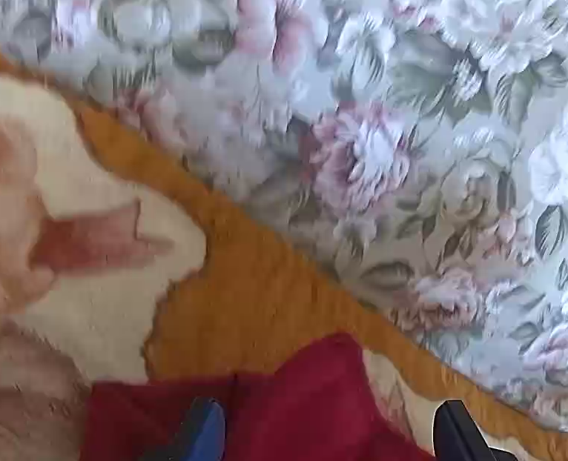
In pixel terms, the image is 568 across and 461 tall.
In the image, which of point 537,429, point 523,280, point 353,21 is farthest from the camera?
point 537,429

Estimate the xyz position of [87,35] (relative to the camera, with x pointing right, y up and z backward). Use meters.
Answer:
(-0.134, 0.137, -0.273)

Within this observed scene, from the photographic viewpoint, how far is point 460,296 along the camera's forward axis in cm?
37.8

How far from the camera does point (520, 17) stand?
0.293 m

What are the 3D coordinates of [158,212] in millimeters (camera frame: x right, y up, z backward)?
(-80, 13, -285)

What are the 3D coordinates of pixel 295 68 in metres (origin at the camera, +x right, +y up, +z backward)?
(0.006, 0.109, -0.294)

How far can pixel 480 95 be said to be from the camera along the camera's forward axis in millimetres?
314

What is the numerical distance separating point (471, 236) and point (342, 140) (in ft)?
0.447

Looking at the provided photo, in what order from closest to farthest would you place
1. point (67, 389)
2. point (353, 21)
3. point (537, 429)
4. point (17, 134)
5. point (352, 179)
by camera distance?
1. point (67, 389)
2. point (17, 134)
3. point (353, 21)
4. point (352, 179)
5. point (537, 429)

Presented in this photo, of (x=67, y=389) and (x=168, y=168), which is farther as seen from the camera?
(x=168, y=168)

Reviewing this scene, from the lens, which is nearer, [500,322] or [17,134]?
[17,134]

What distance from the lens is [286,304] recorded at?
0.316 m

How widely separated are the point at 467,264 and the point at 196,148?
237mm

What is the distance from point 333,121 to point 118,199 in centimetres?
15.1

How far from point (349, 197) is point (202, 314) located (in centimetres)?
14.0

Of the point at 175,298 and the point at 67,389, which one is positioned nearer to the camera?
the point at 67,389

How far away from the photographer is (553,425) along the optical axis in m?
0.473

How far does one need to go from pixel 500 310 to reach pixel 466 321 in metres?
0.034

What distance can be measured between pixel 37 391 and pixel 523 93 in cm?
37.5

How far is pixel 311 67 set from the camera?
29.5 centimetres

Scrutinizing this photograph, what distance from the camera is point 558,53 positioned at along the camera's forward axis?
0.305 m

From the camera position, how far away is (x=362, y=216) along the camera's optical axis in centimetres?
34.1

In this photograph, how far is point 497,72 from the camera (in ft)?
1.014
